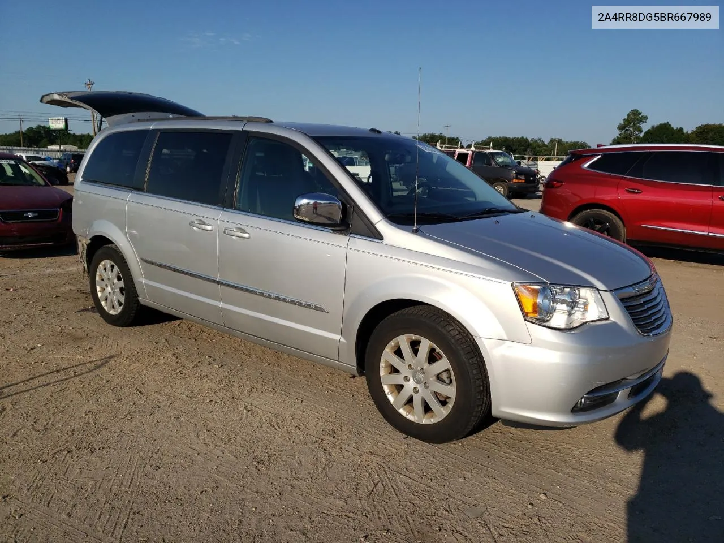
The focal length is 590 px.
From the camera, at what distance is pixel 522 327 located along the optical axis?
2928mm

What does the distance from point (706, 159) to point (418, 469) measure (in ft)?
23.8

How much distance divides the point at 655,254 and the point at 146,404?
8.46 m

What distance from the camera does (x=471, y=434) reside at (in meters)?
3.39

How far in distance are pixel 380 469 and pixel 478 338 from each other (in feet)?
2.83

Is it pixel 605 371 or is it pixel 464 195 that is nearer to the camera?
pixel 605 371

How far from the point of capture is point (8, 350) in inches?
184

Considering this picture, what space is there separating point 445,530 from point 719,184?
7.35m

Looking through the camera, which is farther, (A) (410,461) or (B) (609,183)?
(B) (609,183)

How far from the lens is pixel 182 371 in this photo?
4348 millimetres

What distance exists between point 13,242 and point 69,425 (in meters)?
5.90

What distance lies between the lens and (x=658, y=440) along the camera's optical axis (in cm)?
344

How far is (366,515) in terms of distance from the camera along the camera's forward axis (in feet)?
8.96

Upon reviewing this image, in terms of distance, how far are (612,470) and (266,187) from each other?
2733 millimetres

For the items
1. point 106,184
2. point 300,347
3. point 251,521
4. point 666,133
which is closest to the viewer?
point 251,521

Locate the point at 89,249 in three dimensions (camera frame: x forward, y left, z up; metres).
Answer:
(5.48, 2.53, 0.21)

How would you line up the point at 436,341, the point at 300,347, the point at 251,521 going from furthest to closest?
the point at 300,347, the point at 436,341, the point at 251,521

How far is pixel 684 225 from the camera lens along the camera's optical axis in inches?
318

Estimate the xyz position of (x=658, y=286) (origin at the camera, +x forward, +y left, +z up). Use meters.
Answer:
(3.64, -1.82, -0.09)

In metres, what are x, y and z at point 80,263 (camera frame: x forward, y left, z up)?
(5.74, 2.74, 0.08)

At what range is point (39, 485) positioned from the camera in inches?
114

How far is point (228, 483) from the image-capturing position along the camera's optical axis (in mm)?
2955

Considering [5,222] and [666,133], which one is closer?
[5,222]
